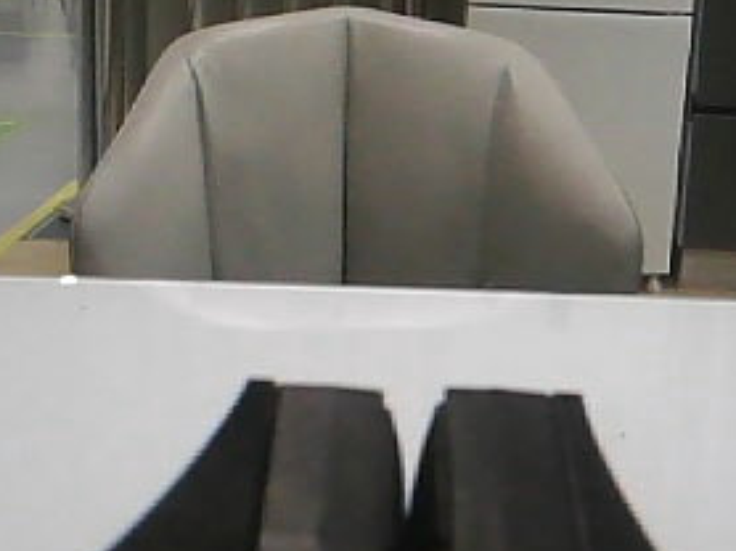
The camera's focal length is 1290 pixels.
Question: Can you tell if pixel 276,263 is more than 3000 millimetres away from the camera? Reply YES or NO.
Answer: NO

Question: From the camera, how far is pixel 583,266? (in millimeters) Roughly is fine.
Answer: 1129 millimetres

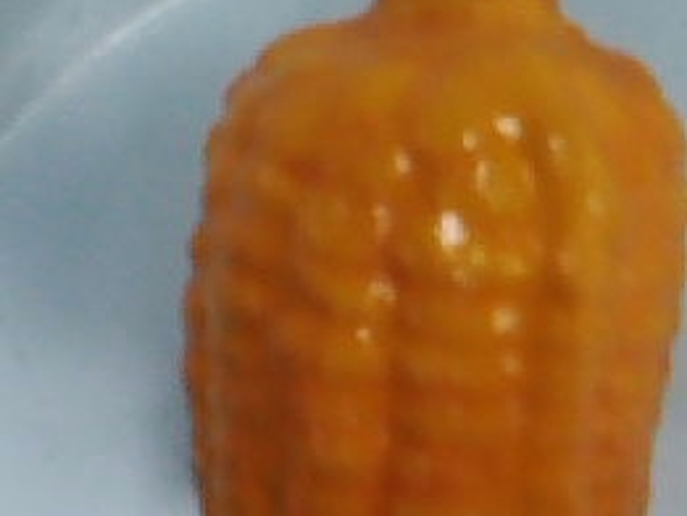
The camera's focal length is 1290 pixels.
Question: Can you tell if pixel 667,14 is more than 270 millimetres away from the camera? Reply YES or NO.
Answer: NO

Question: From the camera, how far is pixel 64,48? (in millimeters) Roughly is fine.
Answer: 150 millimetres

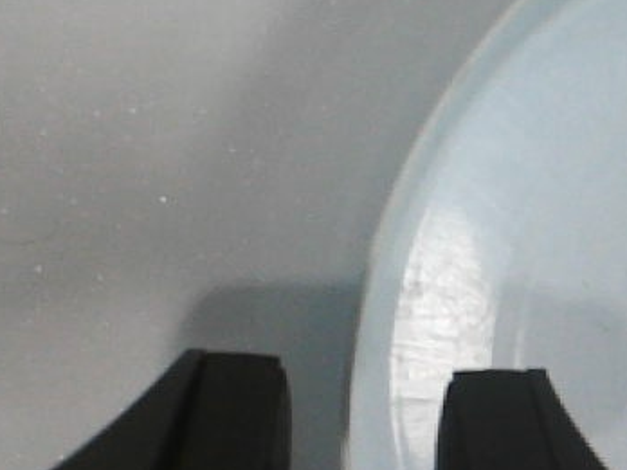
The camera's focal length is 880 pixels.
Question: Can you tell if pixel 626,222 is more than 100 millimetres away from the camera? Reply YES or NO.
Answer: YES

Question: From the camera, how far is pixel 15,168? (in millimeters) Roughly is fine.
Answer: 145 millimetres

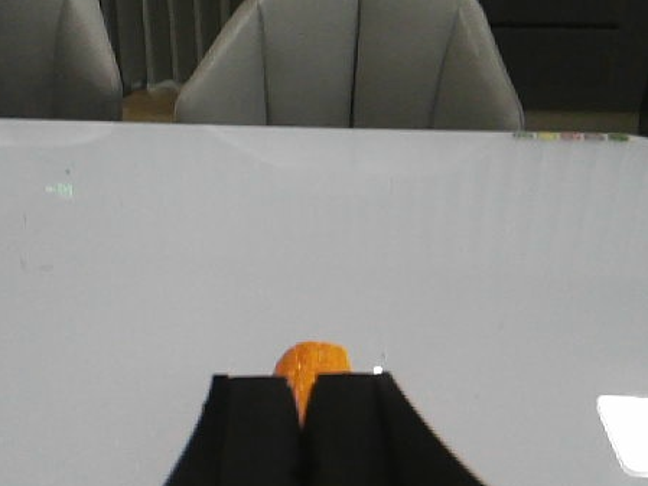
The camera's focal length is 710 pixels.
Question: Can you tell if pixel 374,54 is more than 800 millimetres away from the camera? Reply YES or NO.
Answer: YES

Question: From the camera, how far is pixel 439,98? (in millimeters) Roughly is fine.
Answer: 1012 millimetres

